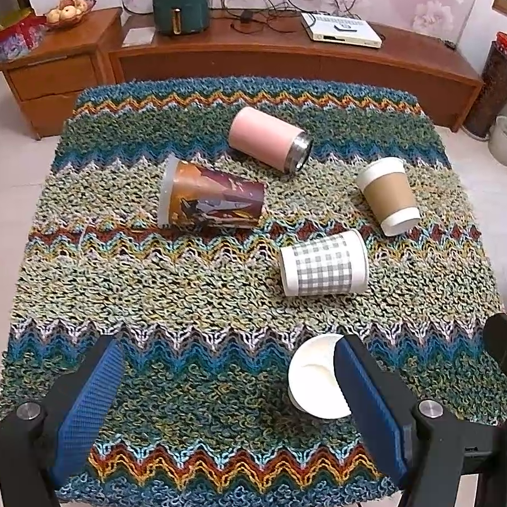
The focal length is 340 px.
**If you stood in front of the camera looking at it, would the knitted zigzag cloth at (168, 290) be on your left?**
no

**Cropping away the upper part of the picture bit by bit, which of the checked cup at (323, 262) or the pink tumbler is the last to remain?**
the checked cup

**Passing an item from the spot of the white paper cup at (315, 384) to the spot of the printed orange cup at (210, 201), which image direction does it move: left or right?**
left

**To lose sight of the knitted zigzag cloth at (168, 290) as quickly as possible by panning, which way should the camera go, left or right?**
right

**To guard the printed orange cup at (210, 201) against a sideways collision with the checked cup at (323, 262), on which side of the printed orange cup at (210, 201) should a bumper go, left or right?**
right

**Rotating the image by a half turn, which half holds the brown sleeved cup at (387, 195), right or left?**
left

